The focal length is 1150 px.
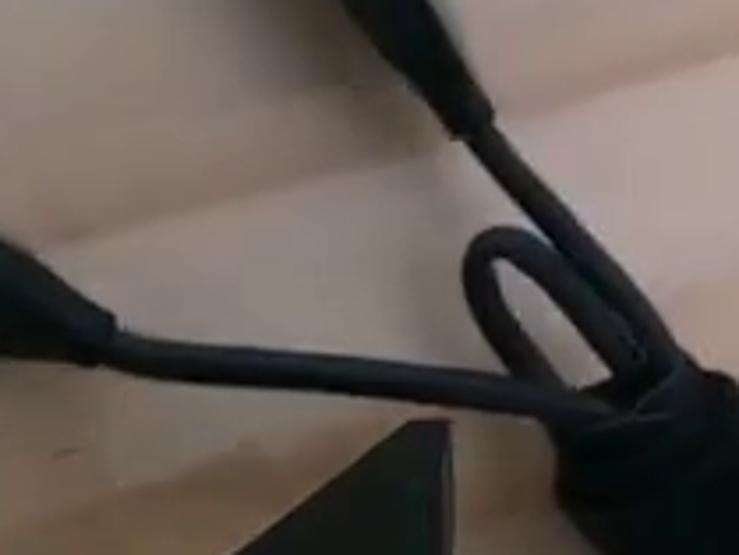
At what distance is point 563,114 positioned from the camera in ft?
0.407

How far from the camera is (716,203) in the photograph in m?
0.128

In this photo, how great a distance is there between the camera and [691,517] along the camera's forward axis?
10.7 centimetres

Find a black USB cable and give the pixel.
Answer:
(673,493)

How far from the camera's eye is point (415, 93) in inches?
4.70

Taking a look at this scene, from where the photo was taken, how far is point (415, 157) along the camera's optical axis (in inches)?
4.68

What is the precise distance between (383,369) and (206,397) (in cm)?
1.7

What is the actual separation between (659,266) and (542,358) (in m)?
0.019

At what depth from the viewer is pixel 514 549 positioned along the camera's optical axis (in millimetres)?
117

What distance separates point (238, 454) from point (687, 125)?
6.2cm

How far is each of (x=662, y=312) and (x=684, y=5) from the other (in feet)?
0.119

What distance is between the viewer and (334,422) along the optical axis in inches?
4.47

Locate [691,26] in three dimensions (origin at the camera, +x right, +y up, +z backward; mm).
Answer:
(38, 29, -130)

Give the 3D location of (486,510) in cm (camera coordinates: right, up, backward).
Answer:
(1.2, -2.4, -11.7)

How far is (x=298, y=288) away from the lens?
114 millimetres
